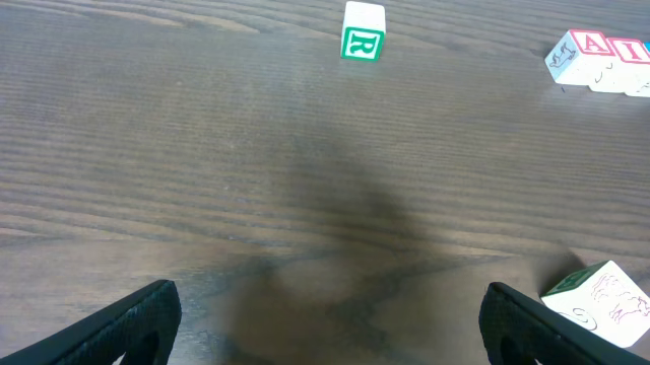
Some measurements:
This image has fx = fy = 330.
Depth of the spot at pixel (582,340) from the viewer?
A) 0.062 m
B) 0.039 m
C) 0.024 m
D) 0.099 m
A) 0.062 m
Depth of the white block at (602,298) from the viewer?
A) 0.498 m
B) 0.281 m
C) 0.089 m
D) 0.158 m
D) 0.158 m
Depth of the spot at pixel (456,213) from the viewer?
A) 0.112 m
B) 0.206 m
B) 0.206 m
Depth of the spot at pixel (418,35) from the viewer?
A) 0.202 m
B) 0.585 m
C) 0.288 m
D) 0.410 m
C) 0.288 m
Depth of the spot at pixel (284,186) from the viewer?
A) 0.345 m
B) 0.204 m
B) 0.204 m
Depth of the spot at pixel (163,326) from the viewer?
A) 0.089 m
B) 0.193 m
A) 0.089 m
